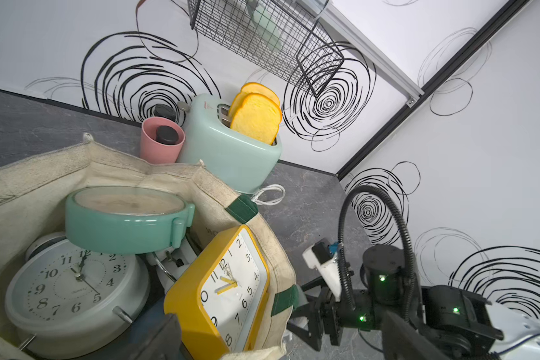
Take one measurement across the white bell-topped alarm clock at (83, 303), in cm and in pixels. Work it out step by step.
Actual size ~ 11.8 cm
Edge pixels: (48, 246), (108, 342)
Size in the image = sqrt((108 - 48)**2 + (342 - 246)**2) = 113 px
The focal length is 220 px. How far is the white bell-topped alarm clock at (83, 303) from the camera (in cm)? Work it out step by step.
Distance = focal length * actual size / size in the image = 220 * 11.8 / 113 = 23.0 cm
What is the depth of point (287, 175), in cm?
79.0
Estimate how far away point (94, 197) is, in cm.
23.1
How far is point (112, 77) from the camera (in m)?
0.499
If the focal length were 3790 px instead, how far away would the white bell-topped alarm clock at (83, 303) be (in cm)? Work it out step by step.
Distance = focal length * actual size / size in the image = 3790 * 11.8 / 113 = 395.8 cm
